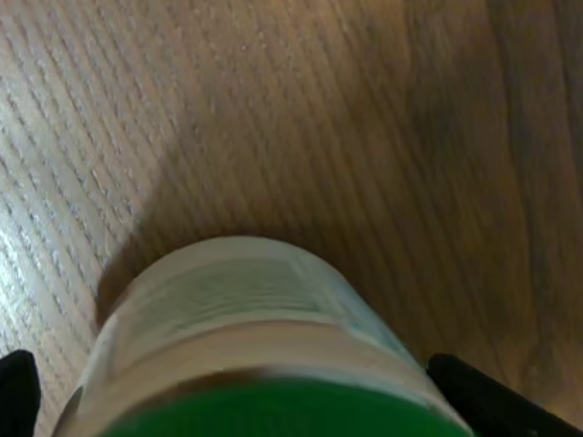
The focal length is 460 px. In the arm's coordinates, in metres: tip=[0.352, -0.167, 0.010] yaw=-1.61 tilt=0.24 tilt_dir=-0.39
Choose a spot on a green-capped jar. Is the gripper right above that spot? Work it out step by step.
Green-capped jar: pixel (237, 293)
Spot straight below the gripper: (215, 330)
Error right in the image ≈ 0.002 m
Error up in the image ≈ 0.023 m
Image right, in the arm's axes = (cos(yaw), sin(yaw)) = (cos(-1.61), sin(-1.61)) = (-0.039, -0.999)
Image up, in the arm's axes = (-sin(yaw), cos(yaw)) = (0.999, -0.039)
Move = error right × image right + error up × image up = 0.002 × (-0.039, -0.999) + 0.023 × (0.999, -0.039) = (0.023, -0.003) m
Goal = tip + move = (0.352, -0.167) + (0.023, -0.003) = (0.375, -0.170) m
Length of the move = √(0.023² + (-0.003)²) = 0.023 m
Lined up (within 0.02 m)? 0.023 ≥ 0.02, so no
